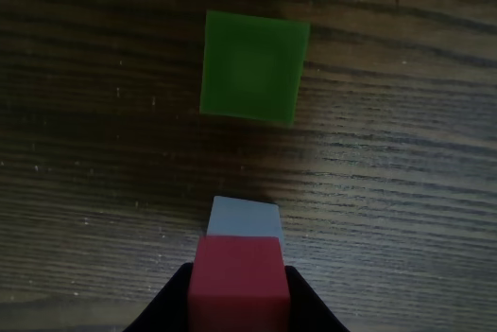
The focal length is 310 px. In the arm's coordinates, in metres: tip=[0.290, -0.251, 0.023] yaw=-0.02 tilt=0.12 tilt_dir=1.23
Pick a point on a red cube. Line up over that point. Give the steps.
Red cube: at (237, 289)
Spot straight below the gripper: (237, 228)
Offset right in the picture ≈ 0.001 m
Offset up in the picture ≈ 0.014 m (as if seen from straight overhead; perspective puts the point's pixel below the landing spot)
Picture right, in the arm's axes = (cos(yaw), sin(yaw)) = (cos(-0.02), sin(-0.02)) = (1.000, -0.020)
Picture up, in the arm's axes = (-sin(yaw), cos(yaw)) = (0.020, 1.000)
Move = offset right * picture right + offset up * picture up = 0.001 * (1.000, -0.020) + 0.014 * (0.020, 1.000) = (0.001, 0.014) m
Goal = tip + move = (0.290, -0.251) + (0.001, 0.014) = (0.291, -0.237) m
Distance to move = sqrt(0.001^2 + 0.014^2) = 0.014 m
Already lined up (within 0.02 m)? 0.014 < 0.02, so yes
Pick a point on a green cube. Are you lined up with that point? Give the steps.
Green cube: at (254, 45)
Spot straight below the gripper: (237, 228)
Offset right in the picture ≈ 0.006 m
Offset up in the picture ≈ 0.070 m
Picture right, in the arm's axes = (cos(yaw), sin(yaw)) = (cos(-0.02), sin(-0.02)) = (1.000, -0.020)
Picture up, in the arm's axes = (-sin(yaw), cos(yaw)) = (0.020, 1.000)
Move = offset right * picture right + offset up * picture up = 0.006 * (1.000, -0.020) + 0.070 * (0.020, 1.000) = (0.007, 0.070) m
Goal = tip + move = (0.290, -0.251) + (0.007, 0.070) = (0.297, -0.181) m
Distance to move = sqrt(0.007^2 + 0.070^2) = 0.070 m
Lined up (within 0.02 m)? 0.070 >= 0.02, so no
